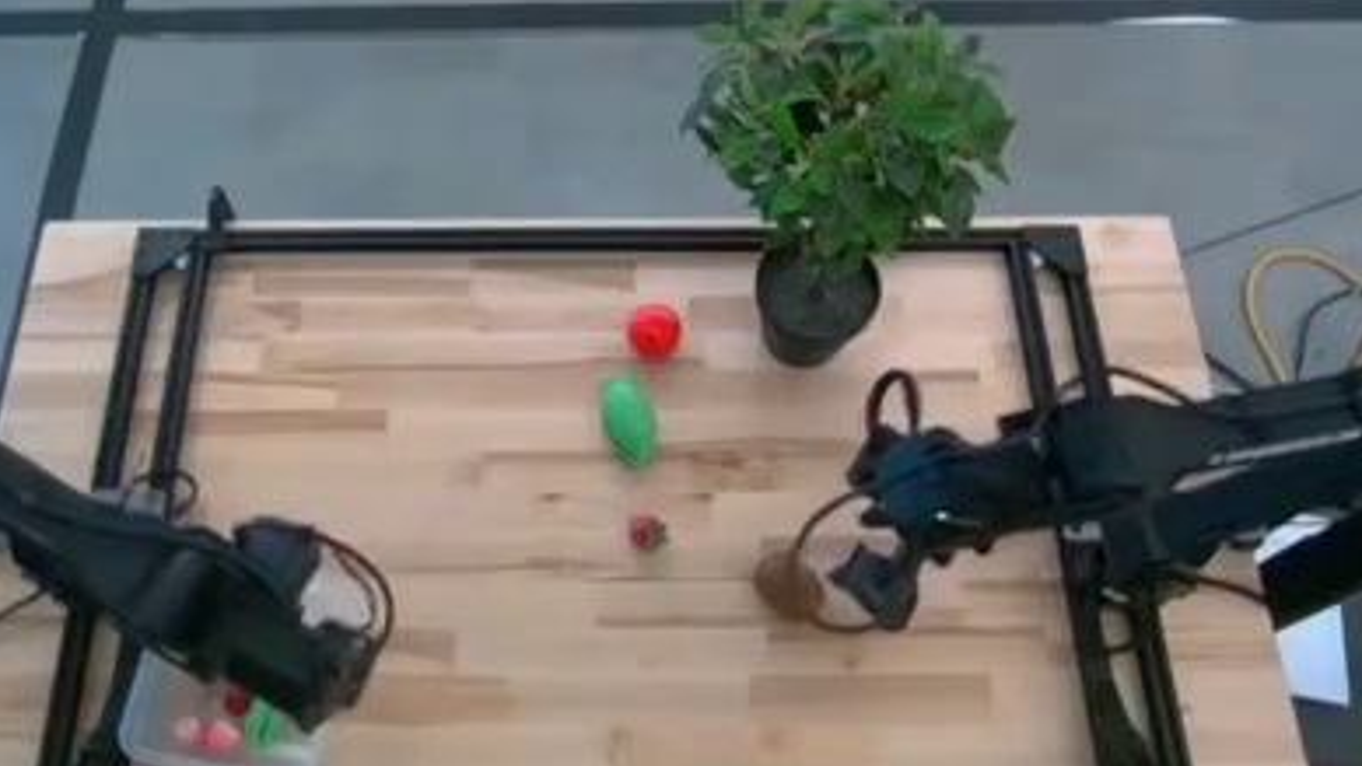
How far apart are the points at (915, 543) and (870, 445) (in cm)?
8.4
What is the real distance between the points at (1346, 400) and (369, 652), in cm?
67.0
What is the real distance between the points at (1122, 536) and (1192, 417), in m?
0.222
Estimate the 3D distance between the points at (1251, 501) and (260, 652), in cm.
72.1
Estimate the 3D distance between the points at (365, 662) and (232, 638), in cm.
13.6
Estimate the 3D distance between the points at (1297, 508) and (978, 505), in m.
0.270
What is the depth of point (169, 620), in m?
0.664
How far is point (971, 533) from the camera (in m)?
0.807
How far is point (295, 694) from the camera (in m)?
0.704
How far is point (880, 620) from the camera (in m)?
0.824
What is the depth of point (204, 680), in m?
0.696
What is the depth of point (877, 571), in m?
0.818
